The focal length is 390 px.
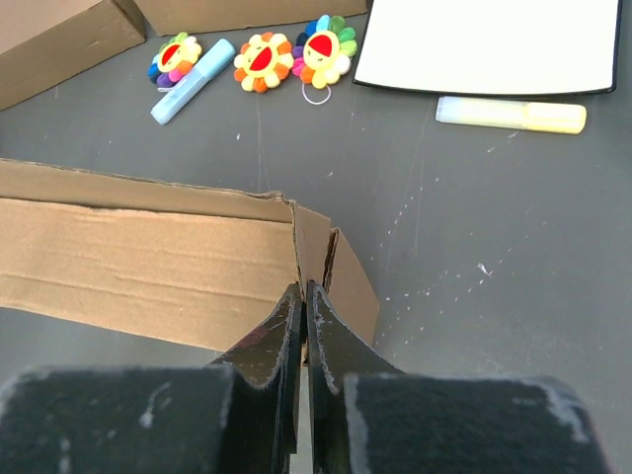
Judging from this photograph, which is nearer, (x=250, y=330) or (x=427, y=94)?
(x=250, y=330)

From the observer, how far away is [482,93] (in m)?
0.333

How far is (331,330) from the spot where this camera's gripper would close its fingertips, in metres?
0.051

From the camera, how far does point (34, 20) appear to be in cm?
44.7

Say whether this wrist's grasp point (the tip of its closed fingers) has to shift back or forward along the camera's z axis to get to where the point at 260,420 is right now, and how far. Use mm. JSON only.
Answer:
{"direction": "back", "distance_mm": 105}

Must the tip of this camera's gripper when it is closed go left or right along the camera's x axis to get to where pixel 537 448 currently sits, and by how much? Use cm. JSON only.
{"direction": "right", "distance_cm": 2.1}

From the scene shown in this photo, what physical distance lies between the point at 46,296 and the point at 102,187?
64 mm

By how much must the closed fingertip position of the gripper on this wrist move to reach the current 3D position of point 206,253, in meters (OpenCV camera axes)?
(-0.048, -0.014, 0.035)

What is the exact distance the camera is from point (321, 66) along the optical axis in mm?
384

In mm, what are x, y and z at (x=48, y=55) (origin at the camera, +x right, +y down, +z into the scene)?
(-325, -224, 465)

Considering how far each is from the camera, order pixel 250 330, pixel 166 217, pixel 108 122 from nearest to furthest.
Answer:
pixel 250 330, pixel 166 217, pixel 108 122

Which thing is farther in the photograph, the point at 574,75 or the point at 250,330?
the point at 574,75

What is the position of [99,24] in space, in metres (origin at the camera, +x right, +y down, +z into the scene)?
(-0.252, -0.252, 0.445)

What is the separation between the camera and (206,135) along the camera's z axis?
419 millimetres

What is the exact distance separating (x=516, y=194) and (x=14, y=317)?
0.535m

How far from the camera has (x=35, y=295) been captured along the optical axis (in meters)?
0.199

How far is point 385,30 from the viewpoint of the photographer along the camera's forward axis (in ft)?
1.219

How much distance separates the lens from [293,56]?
40.0 cm

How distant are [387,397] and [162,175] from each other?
0.436m

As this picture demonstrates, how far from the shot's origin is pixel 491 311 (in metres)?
0.306

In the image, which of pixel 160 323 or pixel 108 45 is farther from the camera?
pixel 108 45

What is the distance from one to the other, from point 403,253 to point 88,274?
237 millimetres

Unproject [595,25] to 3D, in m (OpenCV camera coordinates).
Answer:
(0.234, -0.180, 0.320)

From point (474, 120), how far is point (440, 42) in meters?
0.083

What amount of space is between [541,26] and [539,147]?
0.108 m

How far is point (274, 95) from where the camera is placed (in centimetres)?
40.9

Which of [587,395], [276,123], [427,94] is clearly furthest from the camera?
[276,123]
